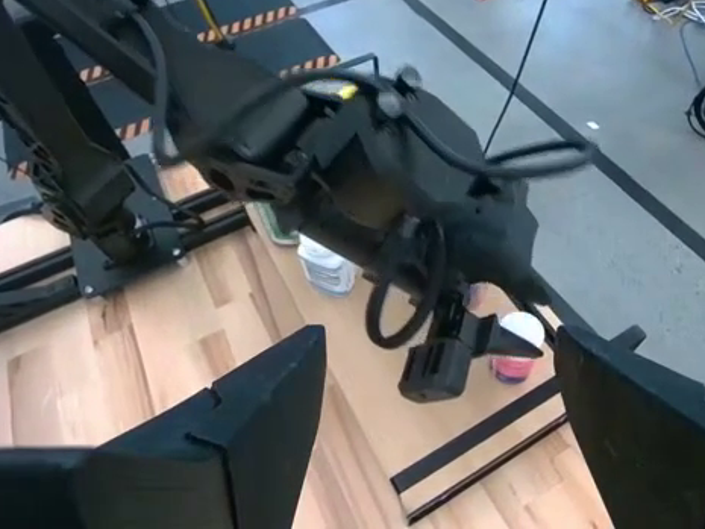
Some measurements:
- Would moving the gripper left take it toward the bottle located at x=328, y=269?
A) Yes
B) No
- A) Yes
- For the gripper to line itself up with the white cap located at x=519, y=322, does it need to move left or right?
A) right
B) left
- A) right
